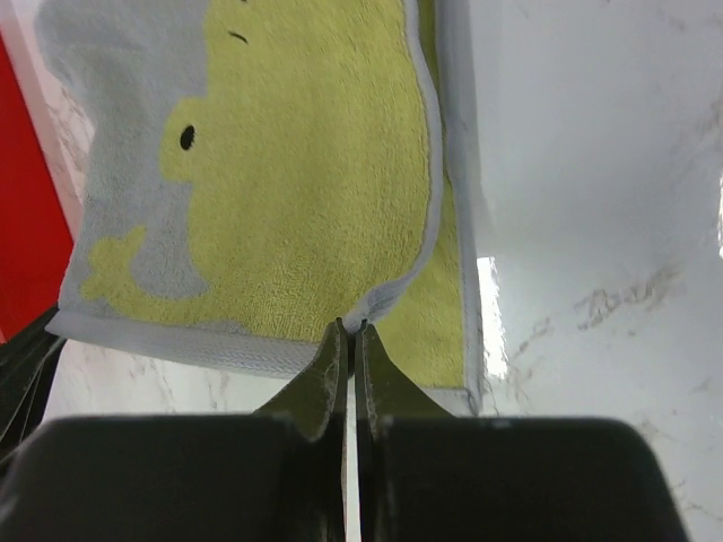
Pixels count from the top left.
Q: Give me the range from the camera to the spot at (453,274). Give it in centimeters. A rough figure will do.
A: It's about 20 centimeters away.
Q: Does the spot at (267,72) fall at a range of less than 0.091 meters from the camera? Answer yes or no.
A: no
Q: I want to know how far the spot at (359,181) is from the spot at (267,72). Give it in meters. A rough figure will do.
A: Estimated: 0.08 meters.
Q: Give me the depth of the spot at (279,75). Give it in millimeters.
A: Roughly 205 millimeters.
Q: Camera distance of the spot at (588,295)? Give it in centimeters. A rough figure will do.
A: About 17 centimeters from the camera.
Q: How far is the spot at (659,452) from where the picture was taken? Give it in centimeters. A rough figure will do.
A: I'd say 17 centimeters.
